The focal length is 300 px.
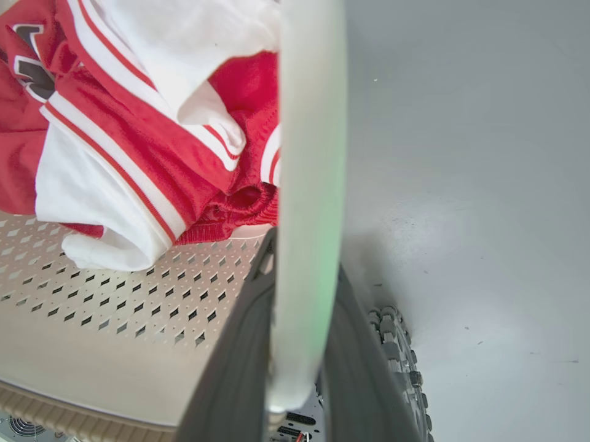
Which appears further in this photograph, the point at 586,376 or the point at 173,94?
the point at 586,376

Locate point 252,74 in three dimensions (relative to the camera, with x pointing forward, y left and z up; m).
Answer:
(0.168, 0.024, 0.082)

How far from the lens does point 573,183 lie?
21.2 centimetres

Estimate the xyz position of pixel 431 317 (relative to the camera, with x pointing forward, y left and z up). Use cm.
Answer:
(27.6, -12.3, -8.8)

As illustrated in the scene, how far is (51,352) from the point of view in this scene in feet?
0.569

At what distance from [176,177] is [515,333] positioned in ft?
1.012

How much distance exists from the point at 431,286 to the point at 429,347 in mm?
69

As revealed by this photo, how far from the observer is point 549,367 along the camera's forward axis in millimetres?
272

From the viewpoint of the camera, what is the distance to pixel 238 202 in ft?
0.705

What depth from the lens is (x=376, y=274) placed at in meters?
0.271

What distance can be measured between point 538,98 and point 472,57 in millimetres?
52

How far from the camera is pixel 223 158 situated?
184 millimetres

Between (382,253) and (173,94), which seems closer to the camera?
(173,94)

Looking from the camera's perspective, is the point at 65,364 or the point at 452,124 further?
the point at 452,124

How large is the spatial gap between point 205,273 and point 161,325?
0.046 metres

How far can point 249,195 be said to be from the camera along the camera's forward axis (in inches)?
8.51

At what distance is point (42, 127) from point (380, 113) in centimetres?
22.5

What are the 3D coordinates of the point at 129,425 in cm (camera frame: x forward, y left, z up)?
(13.8, 7.8, -9.6)

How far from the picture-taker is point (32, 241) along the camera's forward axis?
240mm

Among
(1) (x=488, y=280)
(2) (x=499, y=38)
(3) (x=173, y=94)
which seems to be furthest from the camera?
(1) (x=488, y=280)

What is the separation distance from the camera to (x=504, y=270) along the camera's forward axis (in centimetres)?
24.5

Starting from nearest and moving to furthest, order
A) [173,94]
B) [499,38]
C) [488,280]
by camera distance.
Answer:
[173,94]
[499,38]
[488,280]

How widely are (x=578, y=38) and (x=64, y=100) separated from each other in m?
0.317
